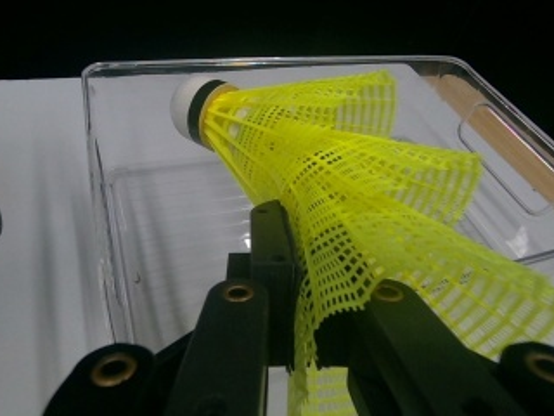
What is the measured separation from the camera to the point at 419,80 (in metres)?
0.29

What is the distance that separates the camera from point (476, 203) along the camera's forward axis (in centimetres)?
30.6

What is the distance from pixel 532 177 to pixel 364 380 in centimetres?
35.5

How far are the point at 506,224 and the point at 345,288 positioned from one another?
27.8 centimetres

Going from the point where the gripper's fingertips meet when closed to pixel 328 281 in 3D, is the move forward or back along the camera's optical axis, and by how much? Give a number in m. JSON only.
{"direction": "back", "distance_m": 0.036}

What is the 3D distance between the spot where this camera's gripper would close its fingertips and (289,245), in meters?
0.03

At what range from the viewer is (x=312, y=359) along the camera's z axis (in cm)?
7.5

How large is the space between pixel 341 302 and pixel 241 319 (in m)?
0.02

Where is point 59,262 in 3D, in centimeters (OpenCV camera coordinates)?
(-11.8, 3.0, 19.8)

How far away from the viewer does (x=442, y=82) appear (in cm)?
29.3

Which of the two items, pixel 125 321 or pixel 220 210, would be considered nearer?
pixel 125 321

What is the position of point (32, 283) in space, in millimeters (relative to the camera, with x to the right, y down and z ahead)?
(-127, 39, 187)

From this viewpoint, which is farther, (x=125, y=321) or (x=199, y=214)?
(x=199, y=214)

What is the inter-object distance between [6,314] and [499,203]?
0.34 metres

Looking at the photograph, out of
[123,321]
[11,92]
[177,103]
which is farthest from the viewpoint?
[11,92]

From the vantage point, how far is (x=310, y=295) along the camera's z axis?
7.7cm

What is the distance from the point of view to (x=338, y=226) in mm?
86

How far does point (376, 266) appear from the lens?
7.7cm

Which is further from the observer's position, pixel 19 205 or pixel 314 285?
pixel 19 205

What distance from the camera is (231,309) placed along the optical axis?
65 mm

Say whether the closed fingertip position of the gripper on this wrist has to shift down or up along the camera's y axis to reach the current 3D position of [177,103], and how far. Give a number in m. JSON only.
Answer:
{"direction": "up", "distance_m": 0.050}

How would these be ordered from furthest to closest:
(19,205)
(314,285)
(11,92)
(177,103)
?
(11,92) > (19,205) > (177,103) > (314,285)

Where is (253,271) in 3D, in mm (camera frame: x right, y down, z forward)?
(-5, 13, 76)

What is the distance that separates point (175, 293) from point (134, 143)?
11.9 centimetres

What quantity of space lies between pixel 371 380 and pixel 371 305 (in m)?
0.01

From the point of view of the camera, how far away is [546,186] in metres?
0.34

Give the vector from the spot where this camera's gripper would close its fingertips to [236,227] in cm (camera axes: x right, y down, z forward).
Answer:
(-2.9, 0.6, 12.5)
